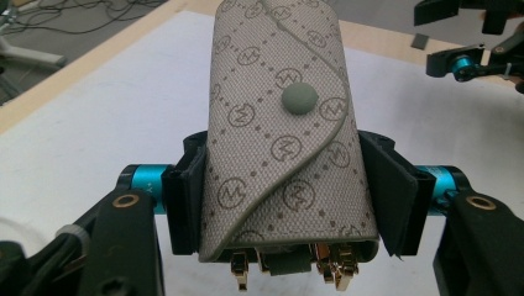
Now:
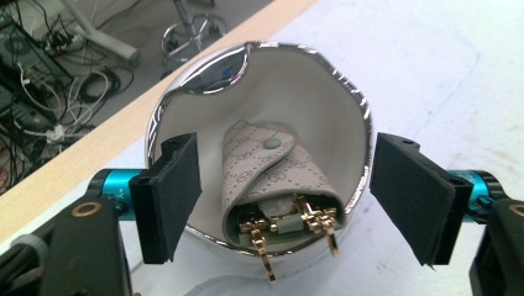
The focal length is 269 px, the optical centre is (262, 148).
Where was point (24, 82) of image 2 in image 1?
out of view
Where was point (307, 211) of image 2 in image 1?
moved
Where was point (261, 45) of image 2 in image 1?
out of view
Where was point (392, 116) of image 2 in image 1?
hidden
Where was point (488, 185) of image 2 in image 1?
on the gripper
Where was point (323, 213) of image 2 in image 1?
moved
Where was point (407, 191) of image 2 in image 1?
on the gripper
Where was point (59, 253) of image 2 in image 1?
on the gripper
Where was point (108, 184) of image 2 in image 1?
on the gripper
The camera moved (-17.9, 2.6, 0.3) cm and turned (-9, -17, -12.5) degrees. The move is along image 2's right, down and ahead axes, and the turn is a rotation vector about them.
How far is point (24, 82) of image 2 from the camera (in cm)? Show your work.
Same point in image 1: out of view, so can't triangulate
Estimated depth ~ 111.8 cm
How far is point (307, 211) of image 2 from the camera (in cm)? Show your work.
Same point in image 1: it moved, so can't triangulate
Estimated depth ~ 13.0 cm
